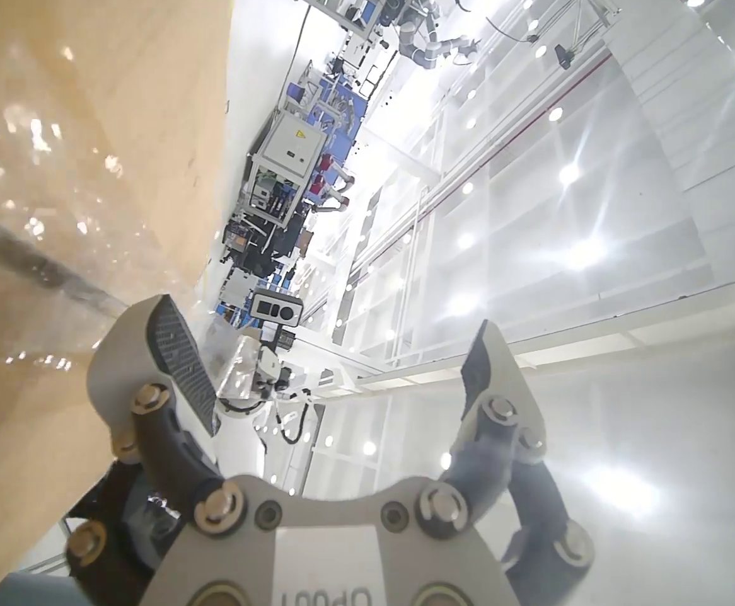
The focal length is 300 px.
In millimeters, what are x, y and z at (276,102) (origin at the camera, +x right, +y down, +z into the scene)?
(-1341, -2982, 4310)

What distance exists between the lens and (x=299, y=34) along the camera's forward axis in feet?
12.449

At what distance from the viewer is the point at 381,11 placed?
9.709 feet

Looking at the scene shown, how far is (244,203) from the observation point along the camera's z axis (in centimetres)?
472.2

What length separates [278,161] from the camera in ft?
13.616

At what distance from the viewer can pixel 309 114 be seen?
5209 mm

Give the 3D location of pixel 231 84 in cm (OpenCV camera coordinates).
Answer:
(-110.6, -178.8, 231.4)

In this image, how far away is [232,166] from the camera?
11.665 ft

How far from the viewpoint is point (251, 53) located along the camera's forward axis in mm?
2441

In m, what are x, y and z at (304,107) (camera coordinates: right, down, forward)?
(-1.067, -3.361, 5.046)

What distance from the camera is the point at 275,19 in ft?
8.609

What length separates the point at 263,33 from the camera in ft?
8.245

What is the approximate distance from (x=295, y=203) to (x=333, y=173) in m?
0.999
